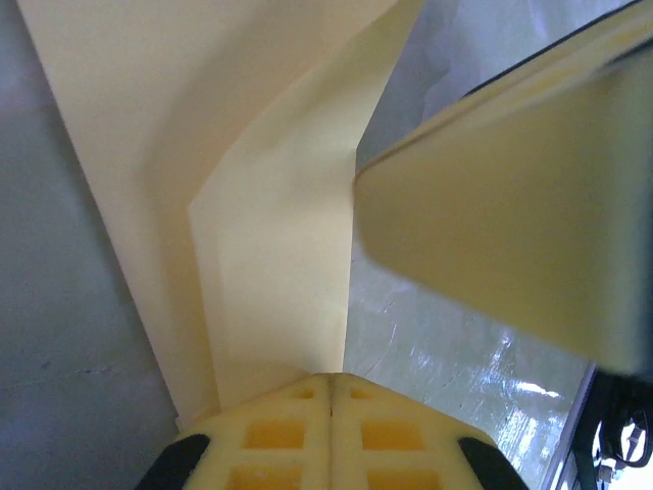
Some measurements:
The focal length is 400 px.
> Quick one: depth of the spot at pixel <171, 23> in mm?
68
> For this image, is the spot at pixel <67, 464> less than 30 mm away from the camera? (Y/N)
N
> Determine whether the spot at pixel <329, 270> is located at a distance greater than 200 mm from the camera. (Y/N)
N
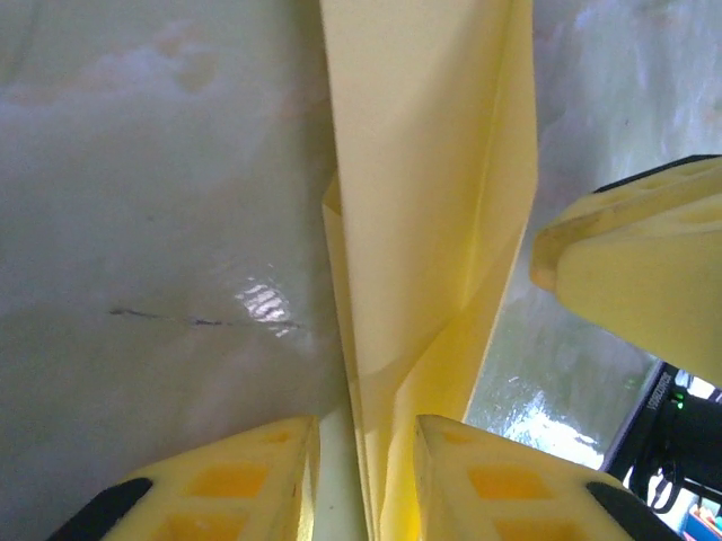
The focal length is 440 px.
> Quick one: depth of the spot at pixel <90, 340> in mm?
64
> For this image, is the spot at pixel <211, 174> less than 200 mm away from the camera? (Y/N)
Y
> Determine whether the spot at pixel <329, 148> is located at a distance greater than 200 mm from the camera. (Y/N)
N
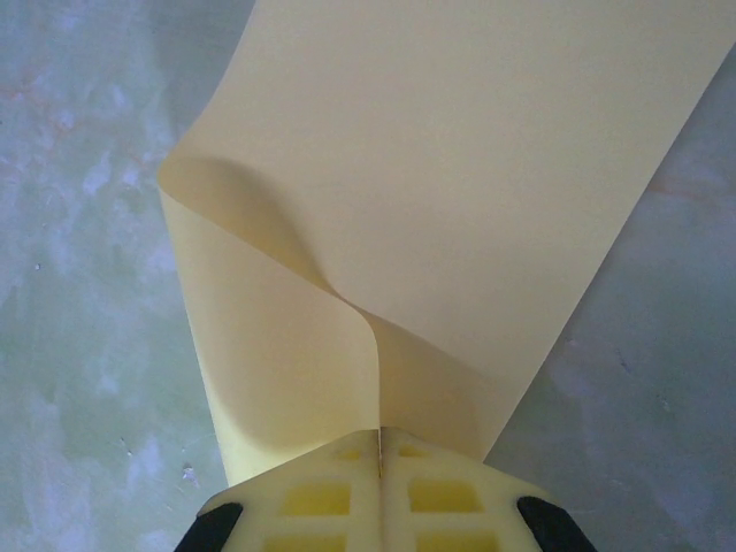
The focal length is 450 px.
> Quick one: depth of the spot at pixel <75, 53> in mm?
139
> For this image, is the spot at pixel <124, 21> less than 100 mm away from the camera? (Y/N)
N
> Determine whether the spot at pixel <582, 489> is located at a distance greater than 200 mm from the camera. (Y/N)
N
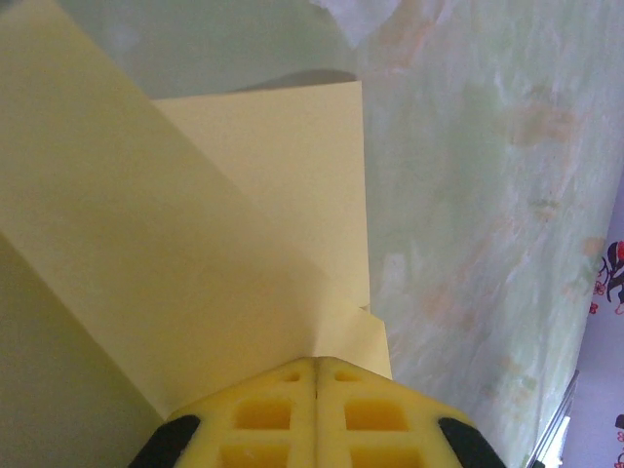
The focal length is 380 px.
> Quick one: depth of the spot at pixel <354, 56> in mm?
85
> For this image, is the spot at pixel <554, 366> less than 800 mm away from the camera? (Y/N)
Y
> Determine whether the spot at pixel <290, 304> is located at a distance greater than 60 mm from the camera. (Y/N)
Y
